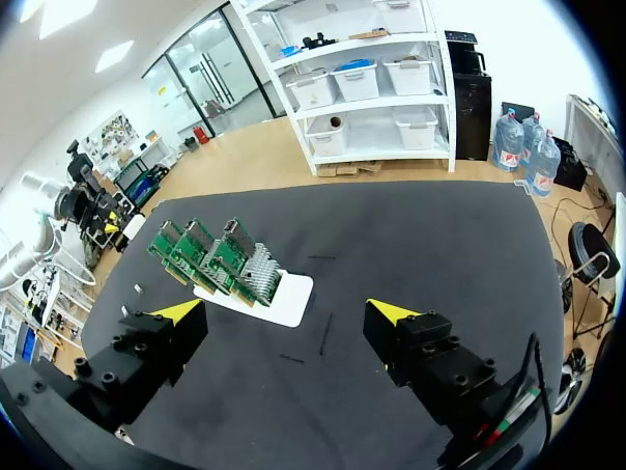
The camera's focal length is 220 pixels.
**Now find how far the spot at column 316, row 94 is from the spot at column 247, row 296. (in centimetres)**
approx. 139.7 centimeters

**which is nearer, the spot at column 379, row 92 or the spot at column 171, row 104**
the spot at column 379, row 92

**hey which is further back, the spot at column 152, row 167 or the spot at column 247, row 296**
the spot at column 152, row 167

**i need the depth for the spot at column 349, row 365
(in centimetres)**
approx. 22.4 centimeters

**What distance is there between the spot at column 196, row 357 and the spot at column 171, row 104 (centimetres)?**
approx. 478.1 centimeters

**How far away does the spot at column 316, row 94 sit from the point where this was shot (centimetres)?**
approx. 122.8 centimeters

